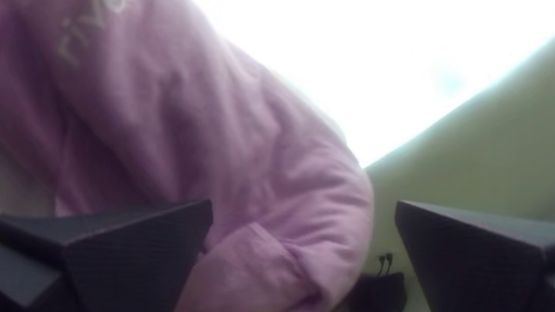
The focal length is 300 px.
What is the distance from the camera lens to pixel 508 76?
0.457 meters

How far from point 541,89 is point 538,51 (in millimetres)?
112

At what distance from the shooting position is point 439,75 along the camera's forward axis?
1.624 ft

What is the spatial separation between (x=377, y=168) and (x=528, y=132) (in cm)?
42.6

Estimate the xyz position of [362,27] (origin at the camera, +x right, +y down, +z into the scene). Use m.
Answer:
(0.143, -0.218, 0.456)

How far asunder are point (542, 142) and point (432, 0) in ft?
1.779

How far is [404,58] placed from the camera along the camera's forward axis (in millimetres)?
483

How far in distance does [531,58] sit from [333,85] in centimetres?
43.3

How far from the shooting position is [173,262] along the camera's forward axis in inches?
3.22

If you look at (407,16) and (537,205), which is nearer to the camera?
(407,16)

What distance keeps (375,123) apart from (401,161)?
14.4 centimetres

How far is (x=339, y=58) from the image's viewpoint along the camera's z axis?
50.4 centimetres

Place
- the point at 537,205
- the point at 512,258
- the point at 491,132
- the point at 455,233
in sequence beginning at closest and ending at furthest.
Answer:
the point at 512,258, the point at 455,233, the point at 491,132, the point at 537,205

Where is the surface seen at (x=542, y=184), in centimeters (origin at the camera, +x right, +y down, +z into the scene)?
(86.5, 11.8, 68.1)

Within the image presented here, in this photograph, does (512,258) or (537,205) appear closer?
(512,258)

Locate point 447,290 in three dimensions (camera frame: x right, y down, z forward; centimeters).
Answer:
(5.1, 4.4, 7.4)

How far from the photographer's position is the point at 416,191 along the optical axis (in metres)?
0.756

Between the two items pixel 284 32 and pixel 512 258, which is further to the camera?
pixel 284 32

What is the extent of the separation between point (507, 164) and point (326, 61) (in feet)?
1.958

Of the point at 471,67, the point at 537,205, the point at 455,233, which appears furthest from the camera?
the point at 537,205

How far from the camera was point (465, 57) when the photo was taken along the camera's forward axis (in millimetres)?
454

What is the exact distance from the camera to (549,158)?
599mm

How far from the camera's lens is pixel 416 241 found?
0.309 feet
